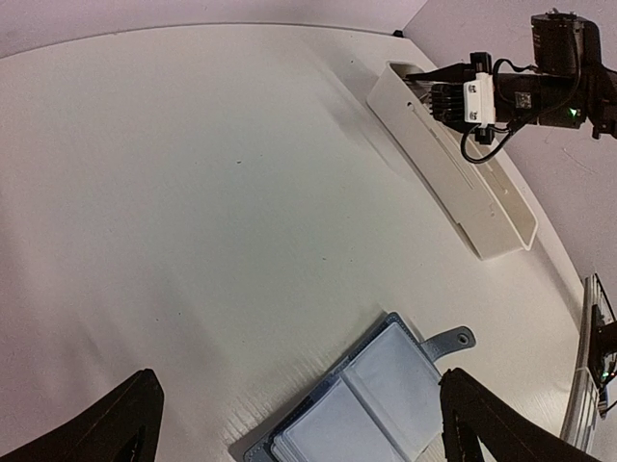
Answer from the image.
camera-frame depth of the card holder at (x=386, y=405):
20 centimetres
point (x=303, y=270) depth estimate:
24 centimetres
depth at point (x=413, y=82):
34 centimetres
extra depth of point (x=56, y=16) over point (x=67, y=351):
7 centimetres
